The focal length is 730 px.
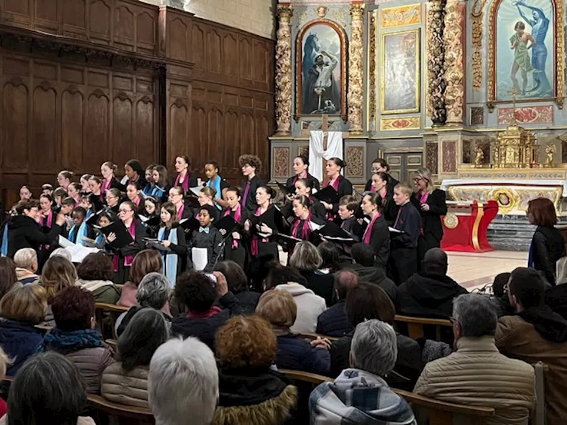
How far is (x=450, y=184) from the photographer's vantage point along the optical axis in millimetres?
16782

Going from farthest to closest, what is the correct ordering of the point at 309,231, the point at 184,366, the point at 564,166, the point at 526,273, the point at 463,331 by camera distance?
the point at 564,166, the point at 309,231, the point at 526,273, the point at 463,331, the point at 184,366

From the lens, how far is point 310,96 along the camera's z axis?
19.5m

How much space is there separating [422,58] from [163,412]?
1712 cm

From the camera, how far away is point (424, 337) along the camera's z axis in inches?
200

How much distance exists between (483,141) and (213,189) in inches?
429

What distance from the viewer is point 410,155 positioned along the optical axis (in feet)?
61.8

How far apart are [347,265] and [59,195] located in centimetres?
478

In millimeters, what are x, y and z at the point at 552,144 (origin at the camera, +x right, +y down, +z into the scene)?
(6232, -1571, 17177)

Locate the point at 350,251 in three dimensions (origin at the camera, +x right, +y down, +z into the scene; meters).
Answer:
(0.69, 0.40, 7.64)

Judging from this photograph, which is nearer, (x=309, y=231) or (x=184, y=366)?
(x=184, y=366)

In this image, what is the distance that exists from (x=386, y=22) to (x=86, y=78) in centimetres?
829

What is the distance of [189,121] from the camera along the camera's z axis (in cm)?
1659

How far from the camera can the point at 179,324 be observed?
4.00 metres

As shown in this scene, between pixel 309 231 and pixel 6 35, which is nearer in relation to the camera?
pixel 309 231

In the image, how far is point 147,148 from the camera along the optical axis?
15.9 metres

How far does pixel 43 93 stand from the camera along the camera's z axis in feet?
45.3

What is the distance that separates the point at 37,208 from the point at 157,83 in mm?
7531

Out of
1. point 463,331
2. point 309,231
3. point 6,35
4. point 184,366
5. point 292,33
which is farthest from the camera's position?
point 292,33

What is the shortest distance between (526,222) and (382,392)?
1345 cm

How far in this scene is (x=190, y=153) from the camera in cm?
1678

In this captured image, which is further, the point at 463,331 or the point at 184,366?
the point at 463,331

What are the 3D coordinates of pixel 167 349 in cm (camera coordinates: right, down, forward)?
(-42, 50, 265)
